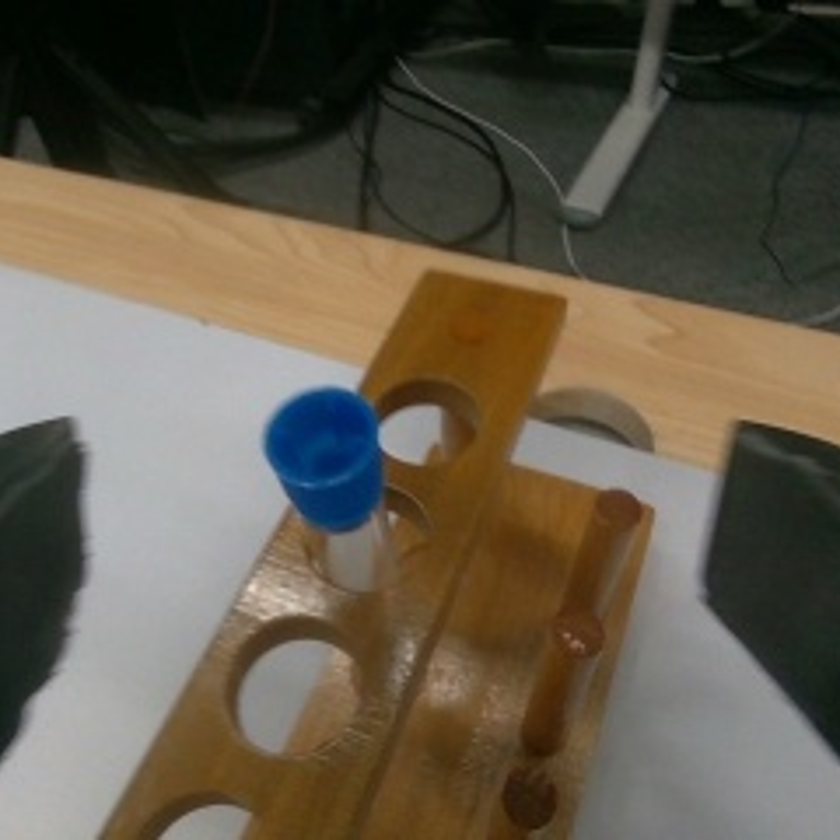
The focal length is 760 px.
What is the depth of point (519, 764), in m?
0.176
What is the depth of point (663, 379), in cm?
28.8
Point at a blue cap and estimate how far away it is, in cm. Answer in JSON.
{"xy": [327, 460], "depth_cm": 10.8}
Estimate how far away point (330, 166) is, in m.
1.534
